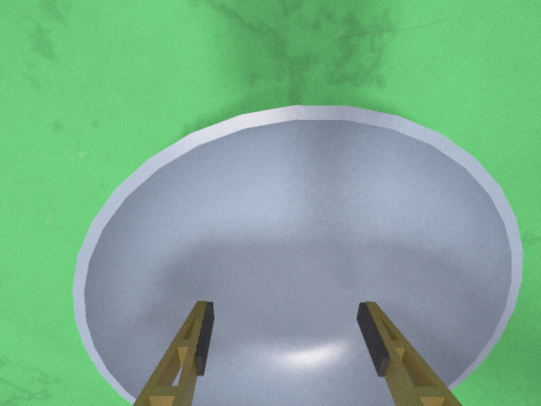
Operator: Between the spot at x=271, y=336 and the spot at x=37, y=2, which is further from where the shot was taken?
Robot: spot at x=271, y=336
Operator: Please report the distance between the lens and the bowl at x=298, y=268. Use millimetres. Leave out the unit.
Robot: 112
Operator: Which is nearest the camera out of the spot at x=66, y=383 and the spot at x=67, y=60?
Robot: spot at x=67, y=60
Operator: The spot at x=335, y=27 — depth in millimetres? Leave out the unit.
Robot: 80
Operator: How far away from the viewer does the spot at x=242, y=219 sit in millimetres? Leave out the unit.
Robot: 101
Operator: Depth to the spot at x=331, y=86, please. Use millimetres. Leave out the unit.
Robot: 87
